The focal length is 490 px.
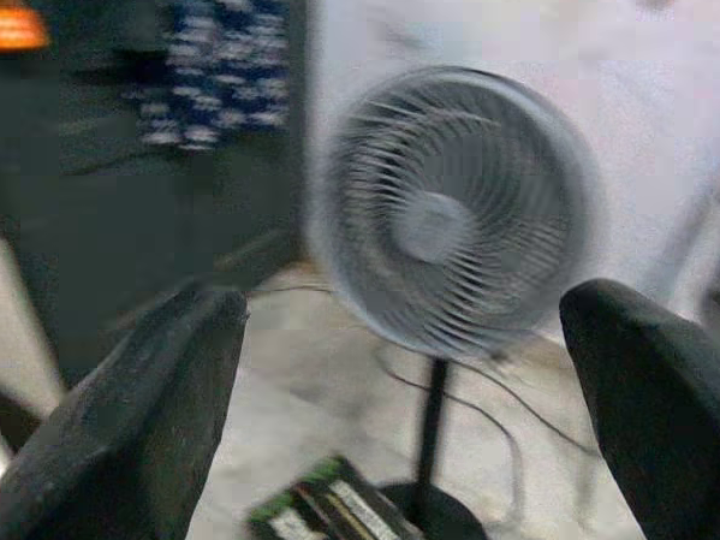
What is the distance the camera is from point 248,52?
993mm

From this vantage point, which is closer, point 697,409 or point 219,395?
point 697,409

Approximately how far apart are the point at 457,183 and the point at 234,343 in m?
0.364

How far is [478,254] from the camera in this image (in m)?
0.437

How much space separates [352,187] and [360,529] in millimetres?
531

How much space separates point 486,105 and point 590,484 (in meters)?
0.847

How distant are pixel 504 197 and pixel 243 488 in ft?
2.493

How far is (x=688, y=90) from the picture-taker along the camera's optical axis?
2.924 feet

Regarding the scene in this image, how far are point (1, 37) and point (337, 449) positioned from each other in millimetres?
876

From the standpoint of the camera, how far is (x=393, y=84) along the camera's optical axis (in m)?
0.431

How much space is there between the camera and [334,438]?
100.3 cm

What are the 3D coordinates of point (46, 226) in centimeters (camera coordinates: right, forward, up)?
(-54.9, 85.2, 7.6)

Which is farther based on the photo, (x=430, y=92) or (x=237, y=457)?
(x=237, y=457)

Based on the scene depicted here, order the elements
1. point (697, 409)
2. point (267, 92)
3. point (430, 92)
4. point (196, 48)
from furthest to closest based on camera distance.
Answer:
point (267, 92)
point (196, 48)
point (430, 92)
point (697, 409)

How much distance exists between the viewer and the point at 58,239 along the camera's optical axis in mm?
872

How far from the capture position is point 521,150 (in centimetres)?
40.4

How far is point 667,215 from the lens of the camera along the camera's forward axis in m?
0.988

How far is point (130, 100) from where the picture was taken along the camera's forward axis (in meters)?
0.895

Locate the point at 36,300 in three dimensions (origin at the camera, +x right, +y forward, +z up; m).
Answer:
(-0.574, 0.864, -0.053)

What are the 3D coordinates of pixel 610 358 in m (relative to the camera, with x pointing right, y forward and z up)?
(0.043, 0.082, -0.015)

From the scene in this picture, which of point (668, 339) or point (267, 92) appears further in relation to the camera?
point (267, 92)

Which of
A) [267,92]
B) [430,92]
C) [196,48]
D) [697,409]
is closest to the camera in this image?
[697,409]

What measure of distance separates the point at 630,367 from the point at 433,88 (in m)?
0.385
